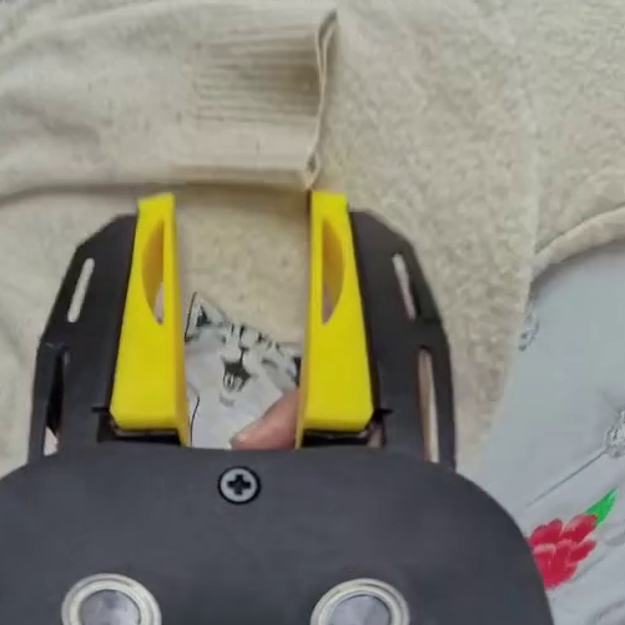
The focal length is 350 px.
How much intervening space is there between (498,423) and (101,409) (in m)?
0.200

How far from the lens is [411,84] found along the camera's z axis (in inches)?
5.85

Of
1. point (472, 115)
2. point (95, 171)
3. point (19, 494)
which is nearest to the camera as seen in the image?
point (19, 494)

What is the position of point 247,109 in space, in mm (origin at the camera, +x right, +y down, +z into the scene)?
(-31, -107, 161)

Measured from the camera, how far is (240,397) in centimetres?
19.3

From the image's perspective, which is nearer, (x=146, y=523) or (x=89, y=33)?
(x=146, y=523)

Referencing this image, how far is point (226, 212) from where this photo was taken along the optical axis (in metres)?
0.173

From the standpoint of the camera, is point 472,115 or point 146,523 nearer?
point 146,523

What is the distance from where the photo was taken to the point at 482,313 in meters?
0.156

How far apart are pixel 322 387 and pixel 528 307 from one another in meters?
0.151

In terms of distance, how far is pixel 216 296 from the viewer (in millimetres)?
183

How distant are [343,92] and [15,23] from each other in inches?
14.62

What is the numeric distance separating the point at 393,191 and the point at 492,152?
53 millimetres

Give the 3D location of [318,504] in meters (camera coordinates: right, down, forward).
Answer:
(0.002, 0.030, 0.053)

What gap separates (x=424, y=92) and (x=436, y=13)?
52 millimetres

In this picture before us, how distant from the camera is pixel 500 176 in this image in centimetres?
14.8

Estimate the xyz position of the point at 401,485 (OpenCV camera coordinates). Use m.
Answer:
(0.016, 0.029, 0.057)

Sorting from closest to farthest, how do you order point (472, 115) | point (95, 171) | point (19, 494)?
point (19, 494), point (472, 115), point (95, 171)

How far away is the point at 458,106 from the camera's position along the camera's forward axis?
147 millimetres

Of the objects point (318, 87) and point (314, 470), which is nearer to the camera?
point (314, 470)

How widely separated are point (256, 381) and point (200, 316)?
46mm

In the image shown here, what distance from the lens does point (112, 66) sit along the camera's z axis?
16.8 centimetres

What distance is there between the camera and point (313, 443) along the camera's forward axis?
7.3cm
